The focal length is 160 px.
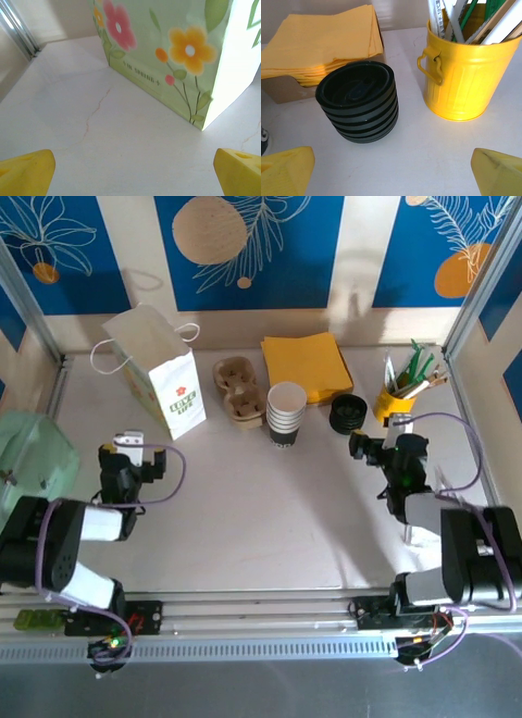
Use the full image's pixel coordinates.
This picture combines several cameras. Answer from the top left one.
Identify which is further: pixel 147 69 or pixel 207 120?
pixel 147 69

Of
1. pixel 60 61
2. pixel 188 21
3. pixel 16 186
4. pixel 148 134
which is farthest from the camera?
pixel 60 61

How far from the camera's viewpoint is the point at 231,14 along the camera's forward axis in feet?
0.31

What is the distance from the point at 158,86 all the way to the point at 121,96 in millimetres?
67

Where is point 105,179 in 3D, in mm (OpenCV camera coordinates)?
(-26, 85, 165)

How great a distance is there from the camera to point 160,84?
0.20 meters

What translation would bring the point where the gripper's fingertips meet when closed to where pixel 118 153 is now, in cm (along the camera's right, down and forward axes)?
(-1.6, 2.9, 8.9)

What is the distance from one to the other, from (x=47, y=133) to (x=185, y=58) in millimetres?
200

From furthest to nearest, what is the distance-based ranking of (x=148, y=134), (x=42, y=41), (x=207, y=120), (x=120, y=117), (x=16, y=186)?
(x=42, y=41) > (x=120, y=117) > (x=148, y=134) > (x=207, y=120) > (x=16, y=186)

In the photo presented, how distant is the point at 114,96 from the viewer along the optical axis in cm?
25.1

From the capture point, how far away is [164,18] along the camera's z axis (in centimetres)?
13.6

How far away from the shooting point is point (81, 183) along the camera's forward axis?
16.6 centimetres

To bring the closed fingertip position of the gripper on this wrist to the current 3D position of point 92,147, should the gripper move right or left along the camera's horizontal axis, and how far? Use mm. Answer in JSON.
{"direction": "left", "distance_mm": 48}

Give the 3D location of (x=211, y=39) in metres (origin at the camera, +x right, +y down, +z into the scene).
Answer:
(0.058, -0.041, 0.113)

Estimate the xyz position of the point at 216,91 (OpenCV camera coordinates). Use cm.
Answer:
(7.6, -0.5, 14.1)

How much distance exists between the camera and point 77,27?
1.431 ft

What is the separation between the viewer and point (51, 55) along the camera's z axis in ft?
1.28

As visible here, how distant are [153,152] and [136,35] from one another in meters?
0.13

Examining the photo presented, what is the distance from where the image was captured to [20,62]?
1.457ft

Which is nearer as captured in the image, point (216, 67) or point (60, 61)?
point (216, 67)

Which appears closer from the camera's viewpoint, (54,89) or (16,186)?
(16,186)

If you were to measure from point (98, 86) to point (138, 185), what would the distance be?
0.17 m

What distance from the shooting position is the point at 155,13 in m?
0.14

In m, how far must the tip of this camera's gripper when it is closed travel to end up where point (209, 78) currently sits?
0.09

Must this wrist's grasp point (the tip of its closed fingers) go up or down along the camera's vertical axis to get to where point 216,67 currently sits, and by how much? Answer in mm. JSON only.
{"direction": "up", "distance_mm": 59}

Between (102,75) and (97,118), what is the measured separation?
0.10m

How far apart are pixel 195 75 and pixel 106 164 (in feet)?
0.43
